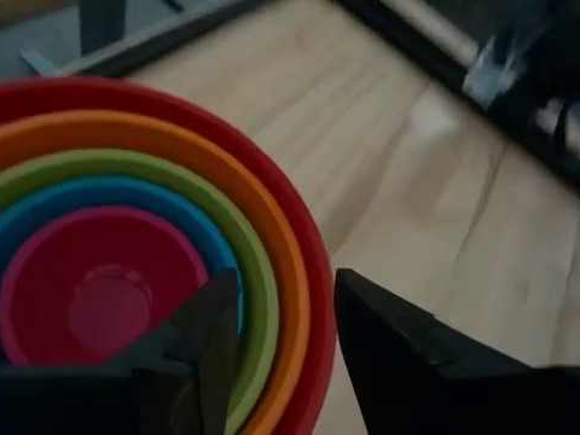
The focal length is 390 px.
- Going by depth from the camera, is the surface at [139, 284] the nearer one relative to the surface at [219, 284]? Yes or no?
- no
- Please tell me the depth of the surface at [256, 288] as seen from the camera.
- 0.247 metres
- Give me the depth of the surface at [57, 249].
- 0.230 metres
- Depth of the surface at [148, 158] from the viewer?
- 0.255 metres
- I want to know how far the surface at [511, 88] is from the camera.
- 0.603 metres
